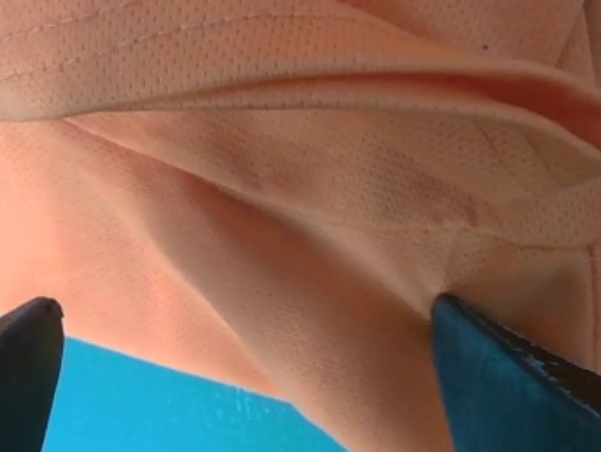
estimated depth of point [291, 247] ... 13.8 centimeters
depth at point [344, 142] ... 12.1 centimeters
more distant: point [596, 69] or point [62, 381] ... point [62, 381]
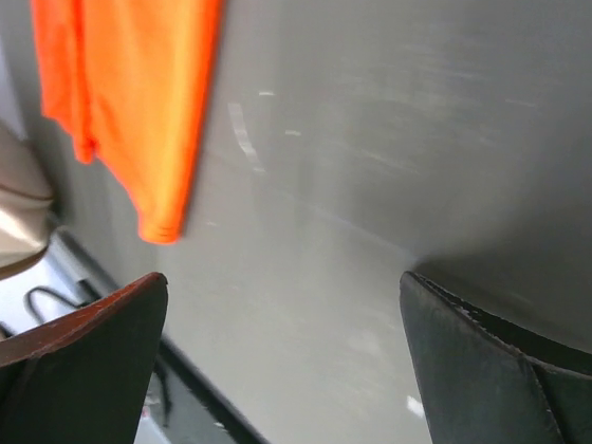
estimated depth of point [542, 224] ... 11.2 centimeters
depth at point [207, 185] ... 23.0 centimeters
more distant: point [365, 155] or point [519, 176] ... point [365, 155]
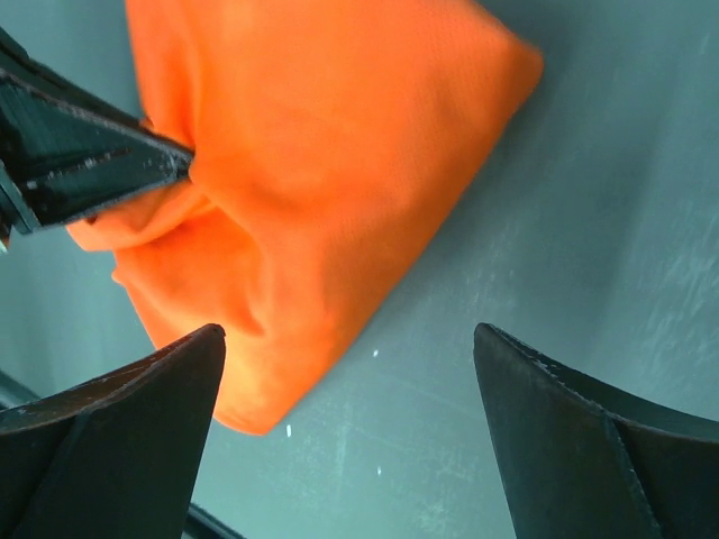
estimated depth of point [704, 432] ... 6.4 centimeters
depth at point [128, 273] ... 24.7 centimeters
more distant: point [688, 304] or point [44, 291] ... point [44, 291]
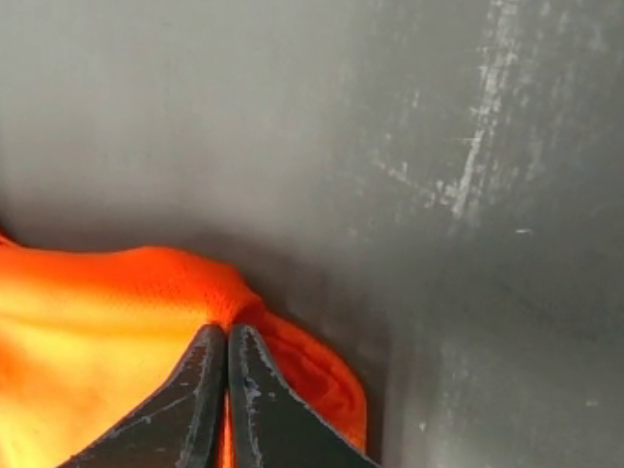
estimated depth of point [219, 260] ... 17.2 centimeters
depth at point [442, 124] ... 11.6 centimeters
more distant: point [337, 196] or point [54, 367] ... point [54, 367]
